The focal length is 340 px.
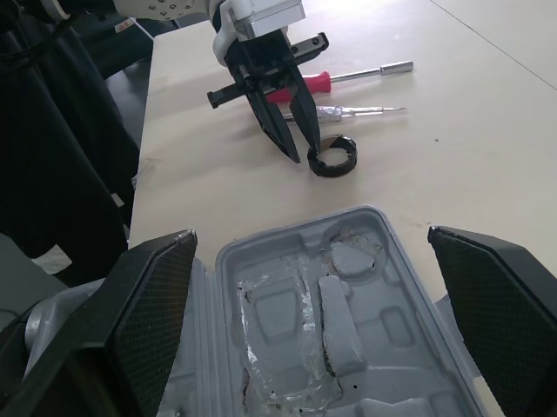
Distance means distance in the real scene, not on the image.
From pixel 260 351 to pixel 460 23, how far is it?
435 mm

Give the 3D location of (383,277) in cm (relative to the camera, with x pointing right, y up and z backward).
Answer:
(6.8, -4.5, -22.0)

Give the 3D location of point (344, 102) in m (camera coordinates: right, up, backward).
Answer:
(0.069, 0.110, -0.355)

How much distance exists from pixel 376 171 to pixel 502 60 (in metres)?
0.200

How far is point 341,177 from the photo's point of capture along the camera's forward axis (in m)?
0.291

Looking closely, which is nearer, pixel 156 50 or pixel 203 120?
pixel 203 120

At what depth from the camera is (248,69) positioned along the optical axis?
27.6cm

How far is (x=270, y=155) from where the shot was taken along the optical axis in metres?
0.328

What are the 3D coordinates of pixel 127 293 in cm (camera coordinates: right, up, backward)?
(-2.8, -1.6, -6.3)

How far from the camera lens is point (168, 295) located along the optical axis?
3.07 inches

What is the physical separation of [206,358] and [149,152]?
0.817 feet

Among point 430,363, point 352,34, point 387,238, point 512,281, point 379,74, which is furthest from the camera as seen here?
point 352,34

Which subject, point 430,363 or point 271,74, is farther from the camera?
point 271,74

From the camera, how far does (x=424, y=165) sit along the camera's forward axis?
0.917ft

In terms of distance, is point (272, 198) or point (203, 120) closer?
point (272, 198)

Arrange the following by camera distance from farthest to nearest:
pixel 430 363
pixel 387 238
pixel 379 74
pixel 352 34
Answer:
pixel 352 34, pixel 379 74, pixel 387 238, pixel 430 363

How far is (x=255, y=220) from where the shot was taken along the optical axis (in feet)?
0.926

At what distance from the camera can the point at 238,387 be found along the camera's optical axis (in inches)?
7.63

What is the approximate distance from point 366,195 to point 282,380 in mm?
150

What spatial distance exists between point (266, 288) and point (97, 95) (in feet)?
2.294

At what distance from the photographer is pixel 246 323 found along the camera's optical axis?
219 millimetres

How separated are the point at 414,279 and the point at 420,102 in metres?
0.199

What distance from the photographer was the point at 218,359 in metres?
0.206
